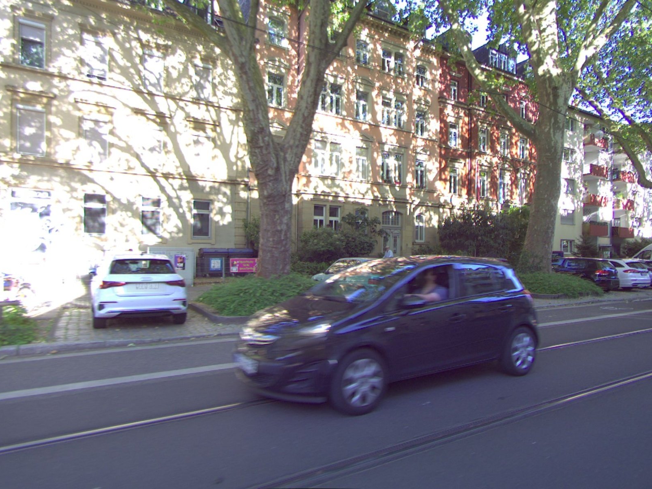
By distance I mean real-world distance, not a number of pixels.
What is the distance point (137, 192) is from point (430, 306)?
17.9 meters

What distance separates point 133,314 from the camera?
865 cm

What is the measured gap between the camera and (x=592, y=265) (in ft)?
57.6

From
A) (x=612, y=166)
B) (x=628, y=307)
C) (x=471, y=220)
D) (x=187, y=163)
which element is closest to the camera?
(x=628, y=307)

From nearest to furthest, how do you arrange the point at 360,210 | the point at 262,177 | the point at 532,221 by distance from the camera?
the point at 262,177 < the point at 532,221 < the point at 360,210

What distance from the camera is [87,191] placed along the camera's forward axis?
58.3 feet

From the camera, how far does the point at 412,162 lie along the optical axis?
28.1m

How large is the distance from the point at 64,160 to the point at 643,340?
20310mm

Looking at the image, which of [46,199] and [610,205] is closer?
[46,199]

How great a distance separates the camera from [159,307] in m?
7.65

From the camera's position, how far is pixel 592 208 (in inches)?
1618

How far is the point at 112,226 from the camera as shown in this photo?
18286 mm

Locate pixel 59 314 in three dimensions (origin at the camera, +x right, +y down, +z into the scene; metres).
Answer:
(-5.76, 1.45, 8.49)

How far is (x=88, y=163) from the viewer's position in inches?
697

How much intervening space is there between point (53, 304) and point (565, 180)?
41.5 metres

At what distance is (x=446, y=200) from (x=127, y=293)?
26022mm

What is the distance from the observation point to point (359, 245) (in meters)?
20.8

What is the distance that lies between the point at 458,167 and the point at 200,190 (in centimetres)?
1953

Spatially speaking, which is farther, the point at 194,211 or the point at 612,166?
the point at 612,166

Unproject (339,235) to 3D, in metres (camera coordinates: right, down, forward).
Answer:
(0.70, -0.45, 20.97)

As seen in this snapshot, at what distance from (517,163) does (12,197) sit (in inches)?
1340

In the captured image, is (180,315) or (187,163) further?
(187,163)

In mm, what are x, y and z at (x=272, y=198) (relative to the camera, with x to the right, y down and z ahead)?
(-1327, -1088, 9816)
